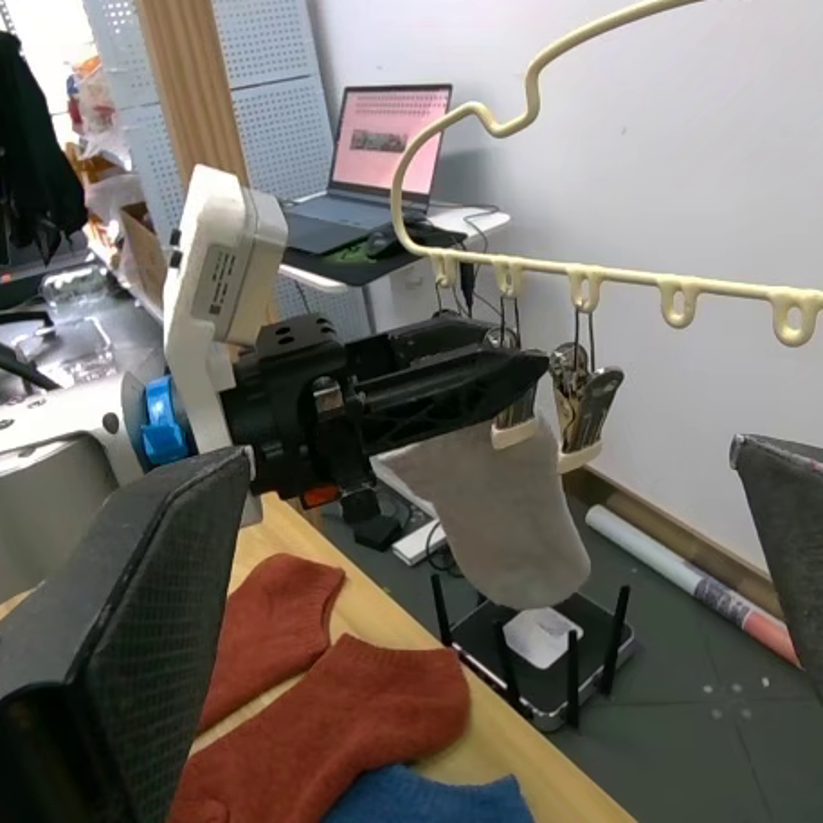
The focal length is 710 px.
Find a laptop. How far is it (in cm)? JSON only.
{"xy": [380, 121], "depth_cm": 138.8}
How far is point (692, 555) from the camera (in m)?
1.268
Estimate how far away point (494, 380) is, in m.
0.247
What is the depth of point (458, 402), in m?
0.244
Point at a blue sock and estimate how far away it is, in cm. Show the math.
Pixel: (395, 795)
Edge pixels: (344, 794), (521, 794)
Apparent size = 521 − 344 = 177 px
True size ≈ 8.9 cm
Distance = focal length × true size / apparent size = 710 × 8.9 / 177 = 35.7 cm
